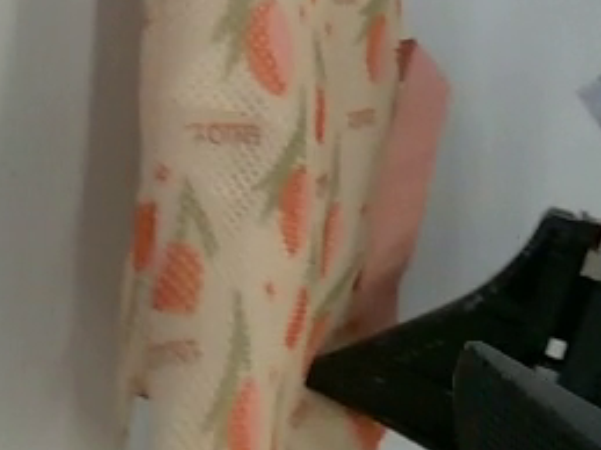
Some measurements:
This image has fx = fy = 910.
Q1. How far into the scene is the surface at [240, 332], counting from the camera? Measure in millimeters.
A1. It's about 281 millimeters away.

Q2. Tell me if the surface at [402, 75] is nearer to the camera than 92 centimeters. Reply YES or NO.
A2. YES.

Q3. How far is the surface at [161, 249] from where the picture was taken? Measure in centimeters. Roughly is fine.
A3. I'd say 28 centimeters.

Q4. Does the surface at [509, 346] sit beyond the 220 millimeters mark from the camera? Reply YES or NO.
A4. YES.

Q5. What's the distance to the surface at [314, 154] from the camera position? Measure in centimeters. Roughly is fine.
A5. About 31 centimeters.

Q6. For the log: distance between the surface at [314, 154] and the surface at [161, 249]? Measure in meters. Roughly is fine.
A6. Roughly 0.07 meters in a straight line.

